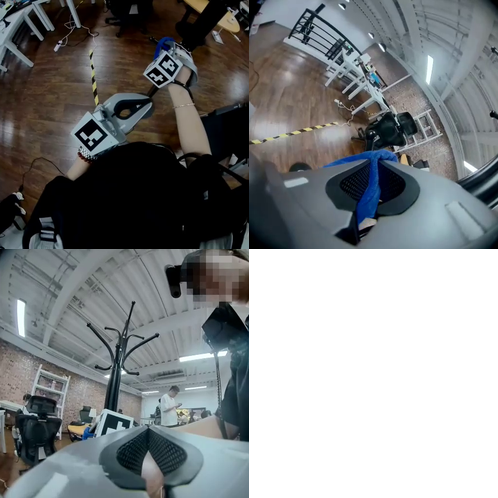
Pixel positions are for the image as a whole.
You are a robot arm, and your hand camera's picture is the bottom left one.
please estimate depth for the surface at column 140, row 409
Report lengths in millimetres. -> Depth: 5329 mm.
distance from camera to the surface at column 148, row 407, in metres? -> It's 4.861 m away.
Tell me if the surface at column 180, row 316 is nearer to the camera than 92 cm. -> No.
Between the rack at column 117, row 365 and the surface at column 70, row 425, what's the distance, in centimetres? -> Around 184.6 cm, point to point.
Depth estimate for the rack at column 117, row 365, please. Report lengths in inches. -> 15.7 in, roughly.
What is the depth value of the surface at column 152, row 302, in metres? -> Roughly 1.353 m from the viewpoint.
